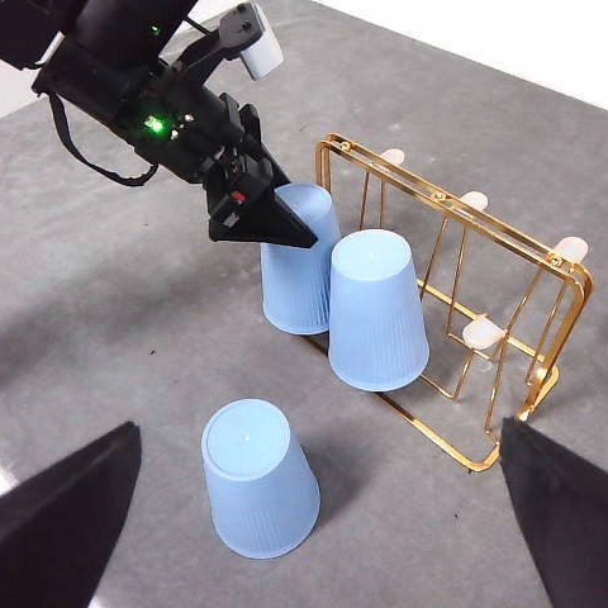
<question>from the fingertips, is the cup @ (379, 345) under 600 millimetres away
(yes/no)</question>
<answer>Yes</answer>
